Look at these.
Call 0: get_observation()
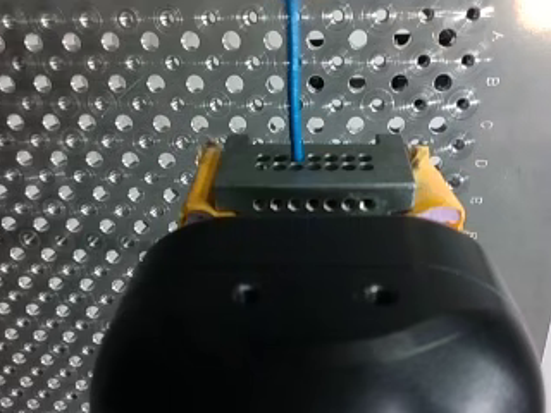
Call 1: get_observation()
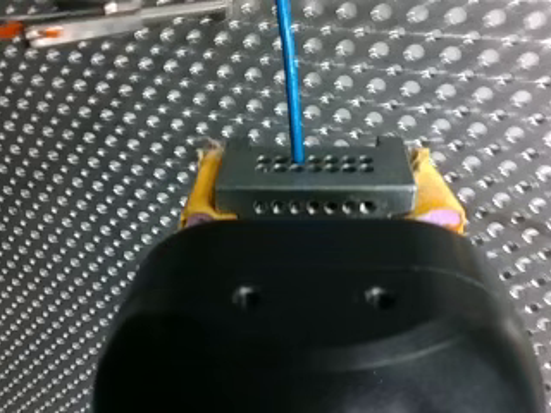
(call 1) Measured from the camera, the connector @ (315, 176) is 11.3 cm away.
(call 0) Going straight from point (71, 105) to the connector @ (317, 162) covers 19.9 cm.
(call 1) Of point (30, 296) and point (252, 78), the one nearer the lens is point (252, 78).
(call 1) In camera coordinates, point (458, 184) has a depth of 31.1 cm.
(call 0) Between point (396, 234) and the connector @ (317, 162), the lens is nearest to point (396, 234).
